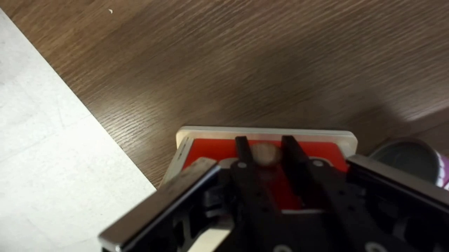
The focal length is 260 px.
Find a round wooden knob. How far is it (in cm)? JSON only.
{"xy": [267, 153], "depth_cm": 16.6}
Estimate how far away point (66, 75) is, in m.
0.221
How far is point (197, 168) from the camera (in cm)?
12.5
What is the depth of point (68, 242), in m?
1.527
